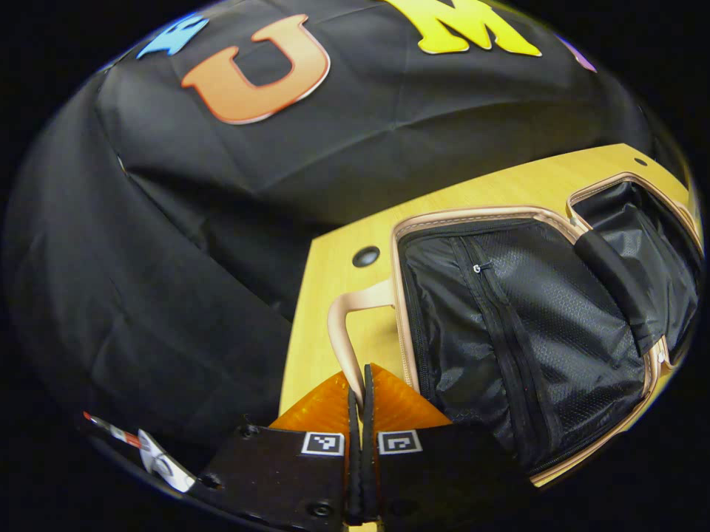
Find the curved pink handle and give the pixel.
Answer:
[343, 325]

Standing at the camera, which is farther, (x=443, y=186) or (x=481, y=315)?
(x=443, y=186)

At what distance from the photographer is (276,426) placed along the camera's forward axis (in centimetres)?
6.9

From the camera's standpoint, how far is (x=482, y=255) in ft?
0.718

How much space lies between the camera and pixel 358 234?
1.510 ft

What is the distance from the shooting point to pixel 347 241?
0.458 meters

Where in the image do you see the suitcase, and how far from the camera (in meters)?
(526, 332), 0.155 meters

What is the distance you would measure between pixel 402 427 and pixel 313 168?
452 millimetres

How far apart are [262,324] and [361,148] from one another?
0.507 metres

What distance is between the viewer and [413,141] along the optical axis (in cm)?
37.0

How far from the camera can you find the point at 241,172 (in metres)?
0.399

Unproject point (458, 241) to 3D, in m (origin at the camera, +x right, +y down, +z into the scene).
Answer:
(0.110, -0.030, 0.233)

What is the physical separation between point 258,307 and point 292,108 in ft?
1.668

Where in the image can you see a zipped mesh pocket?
(482, 270)

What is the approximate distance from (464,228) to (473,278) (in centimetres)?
6.9

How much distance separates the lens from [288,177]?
16.47 inches

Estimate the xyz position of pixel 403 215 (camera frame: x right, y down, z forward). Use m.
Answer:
(0.094, -0.113, 0.442)

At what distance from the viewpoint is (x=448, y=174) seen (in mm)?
418

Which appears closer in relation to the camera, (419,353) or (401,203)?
(419,353)

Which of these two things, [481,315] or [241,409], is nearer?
[481,315]
